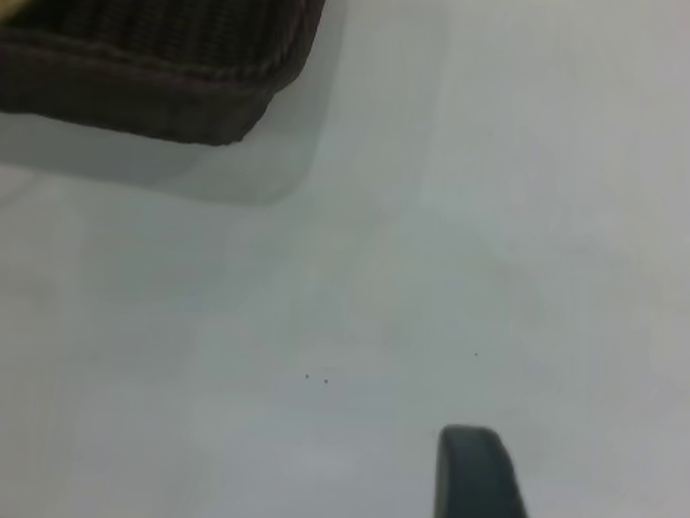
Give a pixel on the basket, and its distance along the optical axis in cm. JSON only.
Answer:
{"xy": [118, 61], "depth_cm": 42.9}

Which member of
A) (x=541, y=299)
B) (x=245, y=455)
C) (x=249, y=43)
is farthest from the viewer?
(x=249, y=43)

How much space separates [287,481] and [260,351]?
0.068 metres

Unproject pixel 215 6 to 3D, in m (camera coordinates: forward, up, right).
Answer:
(0.561, 0.155, -0.080)

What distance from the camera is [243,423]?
17.50 inches

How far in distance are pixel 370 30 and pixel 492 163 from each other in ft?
0.392

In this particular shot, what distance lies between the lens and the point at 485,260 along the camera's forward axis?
0.500 metres

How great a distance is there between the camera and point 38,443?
0.432 meters

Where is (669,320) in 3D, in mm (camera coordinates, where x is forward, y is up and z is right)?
(490, -32, 167)

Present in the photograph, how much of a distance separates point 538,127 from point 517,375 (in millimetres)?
159

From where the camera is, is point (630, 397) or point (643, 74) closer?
point (630, 397)

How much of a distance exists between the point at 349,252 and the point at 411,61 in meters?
0.142

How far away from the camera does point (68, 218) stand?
0.494m

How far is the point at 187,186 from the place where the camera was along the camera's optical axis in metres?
0.510

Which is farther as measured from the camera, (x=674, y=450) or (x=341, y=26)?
(x=341, y=26)

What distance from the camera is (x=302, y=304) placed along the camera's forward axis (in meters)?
0.478

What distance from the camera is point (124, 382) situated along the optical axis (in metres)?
0.450

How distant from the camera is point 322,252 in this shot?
0.495 m
